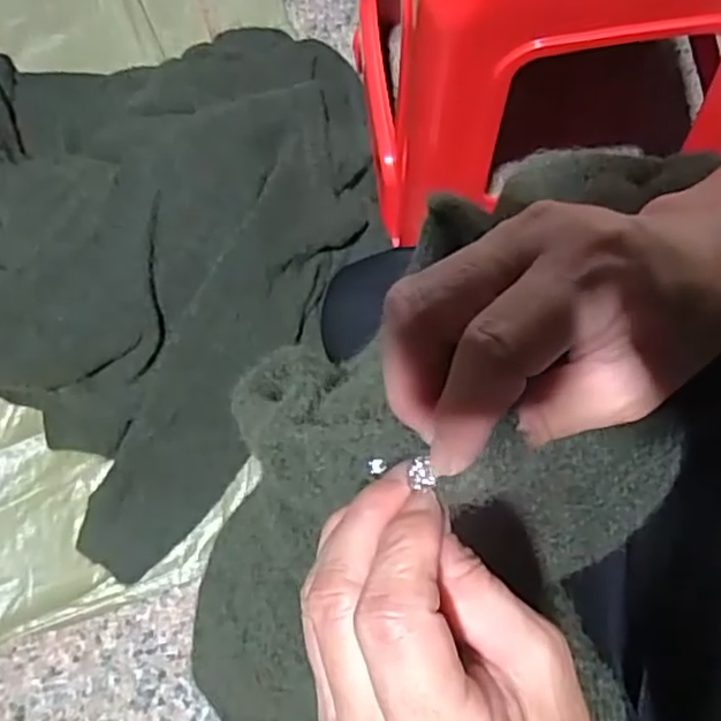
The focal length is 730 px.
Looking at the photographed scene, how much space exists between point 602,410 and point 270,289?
0.669m

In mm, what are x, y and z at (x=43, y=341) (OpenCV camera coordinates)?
(-347, -23, 844)

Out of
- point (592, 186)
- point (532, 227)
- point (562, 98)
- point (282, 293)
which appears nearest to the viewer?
point (532, 227)

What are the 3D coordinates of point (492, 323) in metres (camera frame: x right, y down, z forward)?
(0.034, -0.010, 0.181)

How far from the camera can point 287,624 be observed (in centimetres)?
37.8

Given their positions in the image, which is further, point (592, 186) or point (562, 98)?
point (562, 98)

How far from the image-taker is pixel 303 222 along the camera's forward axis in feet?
2.811

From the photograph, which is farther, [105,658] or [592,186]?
[105,658]

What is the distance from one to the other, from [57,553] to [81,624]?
91 millimetres

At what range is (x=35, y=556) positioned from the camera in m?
0.936

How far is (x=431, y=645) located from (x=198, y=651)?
34.1 cm

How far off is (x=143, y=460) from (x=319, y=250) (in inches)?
12.65

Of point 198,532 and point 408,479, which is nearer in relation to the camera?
point 408,479

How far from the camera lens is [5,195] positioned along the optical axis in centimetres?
93.1

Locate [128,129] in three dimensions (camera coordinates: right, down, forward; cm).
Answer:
(-29.0, -29.5, 95.5)

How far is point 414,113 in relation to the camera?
0.706m

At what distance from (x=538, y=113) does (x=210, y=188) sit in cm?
44.2

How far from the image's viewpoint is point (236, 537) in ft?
1.513

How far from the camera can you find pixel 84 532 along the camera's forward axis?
0.901 m

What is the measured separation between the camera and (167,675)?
89.0 cm

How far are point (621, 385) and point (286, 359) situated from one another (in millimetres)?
310

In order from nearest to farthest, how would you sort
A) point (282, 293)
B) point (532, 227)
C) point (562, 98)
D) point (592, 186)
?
1. point (532, 227)
2. point (592, 186)
3. point (282, 293)
4. point (562, 98)

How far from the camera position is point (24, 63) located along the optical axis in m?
1.073
